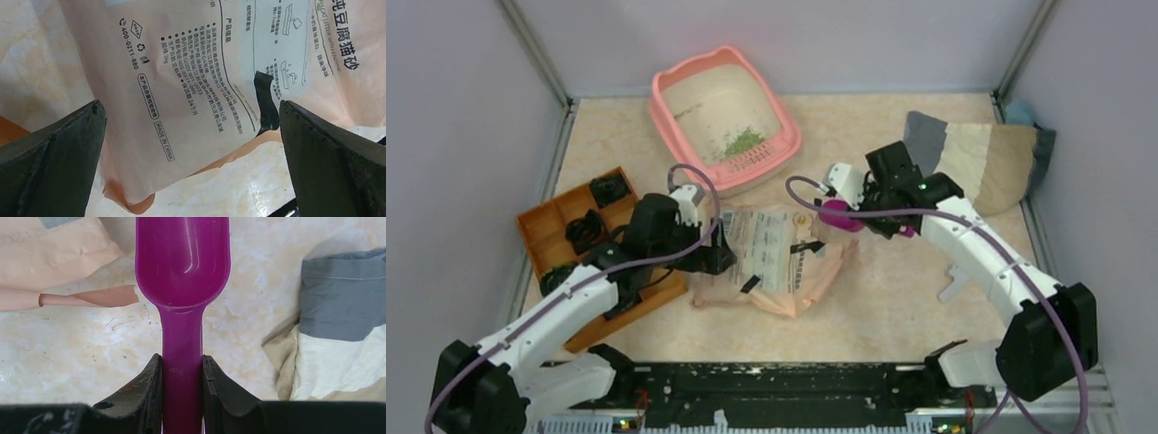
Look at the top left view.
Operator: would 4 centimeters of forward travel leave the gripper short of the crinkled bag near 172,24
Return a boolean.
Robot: True
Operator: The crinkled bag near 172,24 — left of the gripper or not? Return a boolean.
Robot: True
